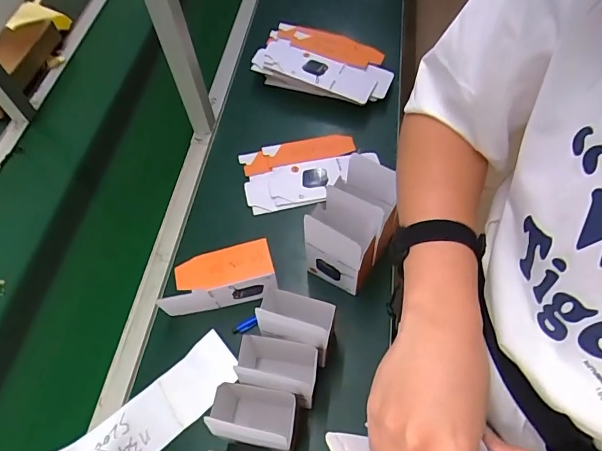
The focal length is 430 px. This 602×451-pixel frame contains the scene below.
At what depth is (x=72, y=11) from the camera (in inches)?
51.36

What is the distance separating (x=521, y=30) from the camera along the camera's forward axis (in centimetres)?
28.0

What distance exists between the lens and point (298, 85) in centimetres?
93.6

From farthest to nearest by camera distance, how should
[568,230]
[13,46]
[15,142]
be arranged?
[13,46] → [15,142] → [568,230]

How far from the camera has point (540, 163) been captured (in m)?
0.295

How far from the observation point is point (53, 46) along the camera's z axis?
1.086 metres

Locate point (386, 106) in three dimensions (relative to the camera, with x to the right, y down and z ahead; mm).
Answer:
(185, -259, 939)

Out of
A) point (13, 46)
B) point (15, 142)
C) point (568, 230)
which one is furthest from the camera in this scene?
point (13, 46)

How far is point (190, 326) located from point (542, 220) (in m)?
0.565

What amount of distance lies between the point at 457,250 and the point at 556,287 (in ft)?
0.230

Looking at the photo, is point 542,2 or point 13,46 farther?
point 13,46

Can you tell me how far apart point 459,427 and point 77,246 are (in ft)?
3.128

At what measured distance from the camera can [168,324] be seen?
0.708m

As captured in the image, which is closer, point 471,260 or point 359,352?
point 471,260

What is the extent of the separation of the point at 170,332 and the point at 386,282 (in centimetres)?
37.0

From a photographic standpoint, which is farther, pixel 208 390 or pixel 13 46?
pixel 13 46

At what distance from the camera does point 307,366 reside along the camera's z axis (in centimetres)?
66.4

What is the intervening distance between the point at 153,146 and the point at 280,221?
0.330 meters

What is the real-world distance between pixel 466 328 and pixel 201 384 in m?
0.488

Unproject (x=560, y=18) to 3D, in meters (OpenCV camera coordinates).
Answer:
(0.149, -0.120, 0.249)

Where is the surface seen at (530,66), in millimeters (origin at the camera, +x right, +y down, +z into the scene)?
(152, -105, 287)

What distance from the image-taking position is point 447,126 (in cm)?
39.2

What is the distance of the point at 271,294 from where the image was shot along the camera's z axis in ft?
2.058
